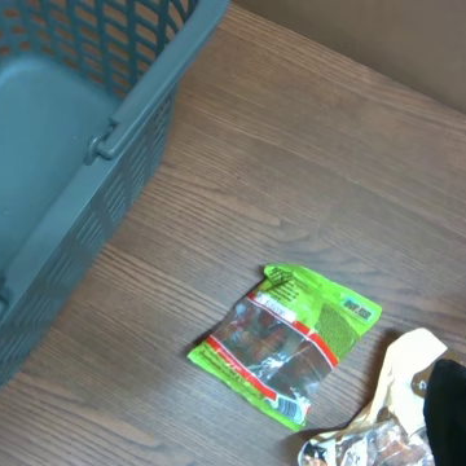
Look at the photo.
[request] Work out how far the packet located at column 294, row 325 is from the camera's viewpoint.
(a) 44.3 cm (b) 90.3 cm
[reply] (a)
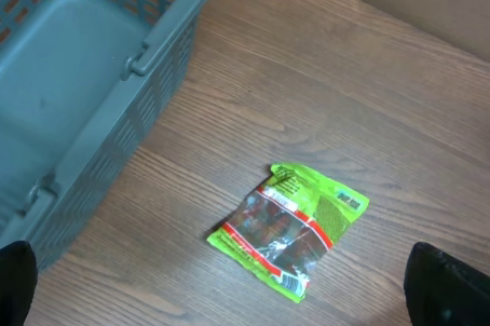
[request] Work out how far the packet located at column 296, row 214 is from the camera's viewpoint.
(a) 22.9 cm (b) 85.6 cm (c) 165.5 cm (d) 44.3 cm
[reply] (d)
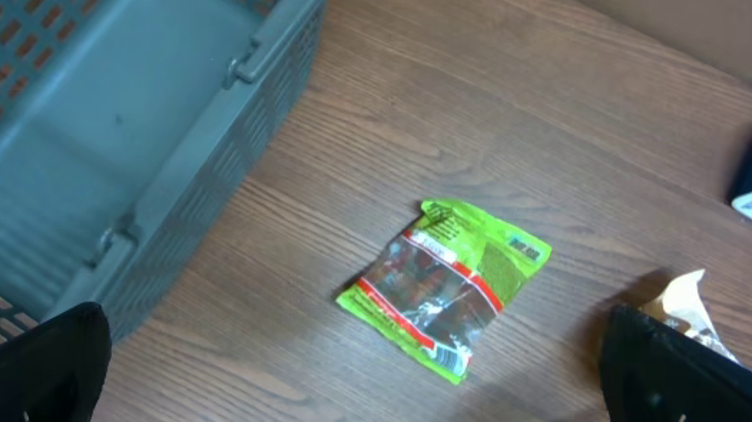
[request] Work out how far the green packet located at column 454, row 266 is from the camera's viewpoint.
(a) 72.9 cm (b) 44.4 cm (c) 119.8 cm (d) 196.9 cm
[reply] (b)
